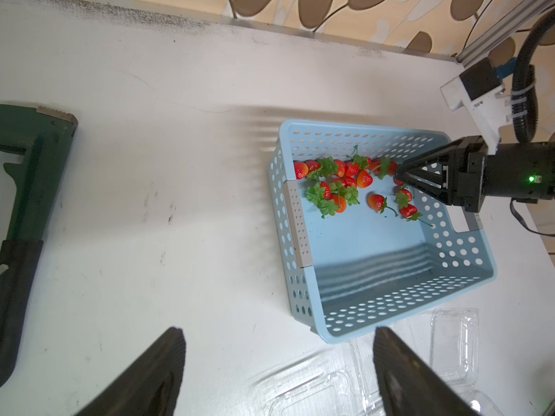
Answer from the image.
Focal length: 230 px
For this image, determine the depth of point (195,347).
Point (195,347) sits about 23.6 cm away.

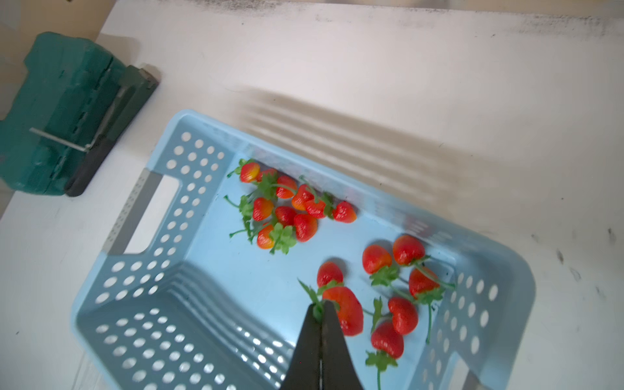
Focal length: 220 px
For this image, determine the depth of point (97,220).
Point (97,220) sits about 32.5 cm away.

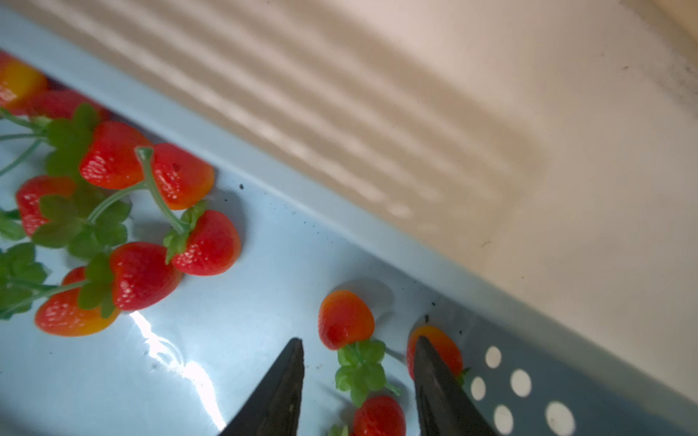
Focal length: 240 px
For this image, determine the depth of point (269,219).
Point (269,219) sits about 12.3 cm away.

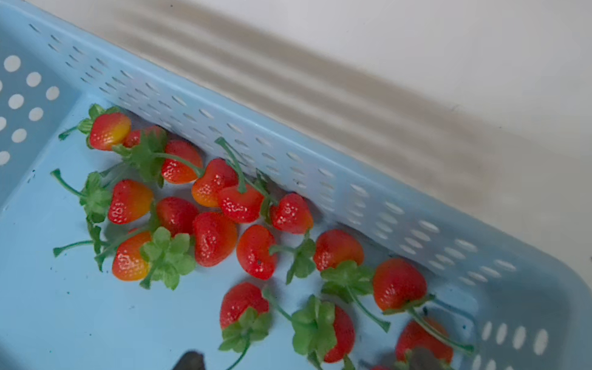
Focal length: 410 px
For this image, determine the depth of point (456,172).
Point (456,172) sits about 24.2 cm away.

